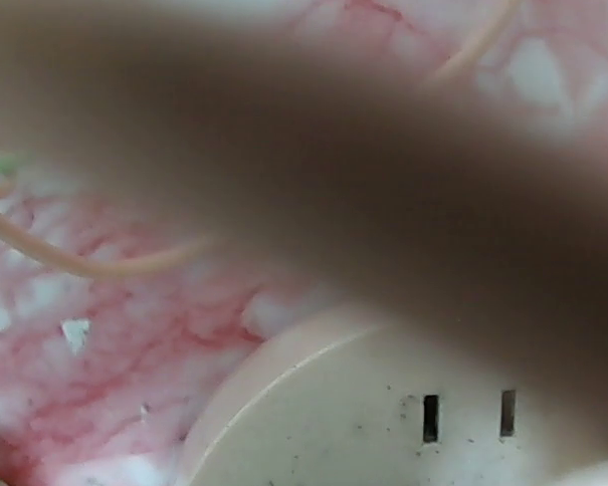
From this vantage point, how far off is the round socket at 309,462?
Maybe 95 millimetres.
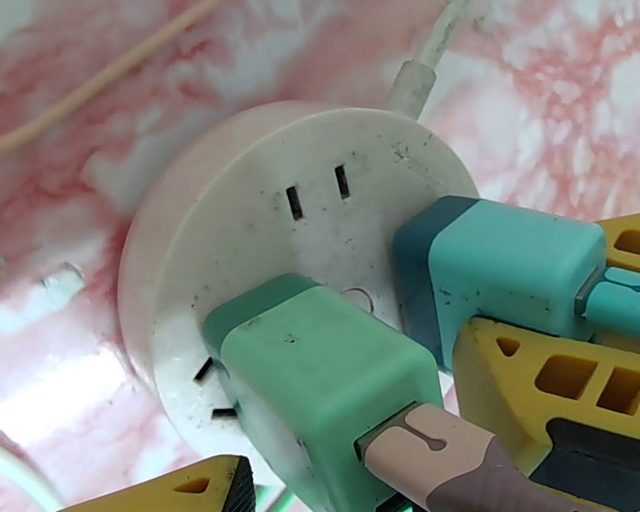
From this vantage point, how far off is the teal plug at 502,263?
Maybe 108 millimetres.
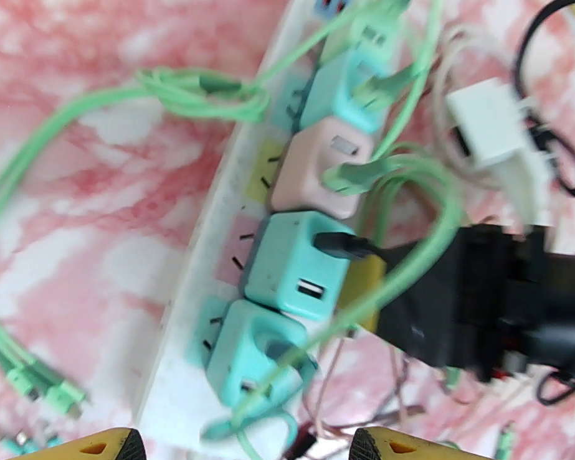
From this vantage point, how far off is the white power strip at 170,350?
Maybe 181 millimetres.
